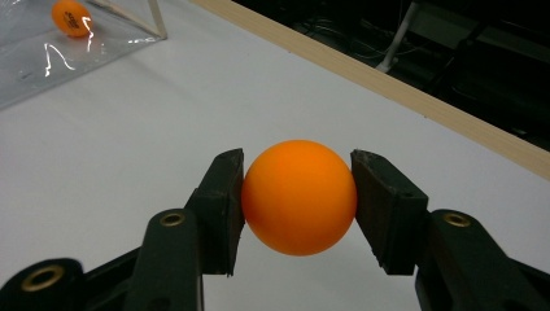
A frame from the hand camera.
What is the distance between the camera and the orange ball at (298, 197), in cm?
8.0 centimetres

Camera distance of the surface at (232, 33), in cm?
40.9 centimetres

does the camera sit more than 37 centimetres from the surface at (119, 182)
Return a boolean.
false

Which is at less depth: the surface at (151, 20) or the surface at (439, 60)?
the surface at (151, 20)

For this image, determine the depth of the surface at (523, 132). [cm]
84.3 centimetres

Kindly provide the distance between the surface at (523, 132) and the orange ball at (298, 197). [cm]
107.0 centimetres

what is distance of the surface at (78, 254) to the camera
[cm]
19.2 centimetres

